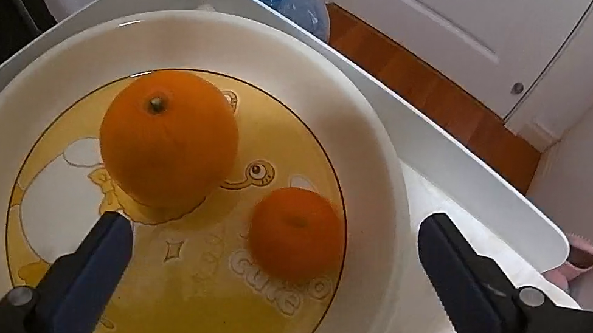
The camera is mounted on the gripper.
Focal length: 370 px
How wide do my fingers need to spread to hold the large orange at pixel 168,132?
5.3 centimetres

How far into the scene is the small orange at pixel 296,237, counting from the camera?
12.3 centimetres

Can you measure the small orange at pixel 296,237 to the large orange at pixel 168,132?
5.8 centimetres

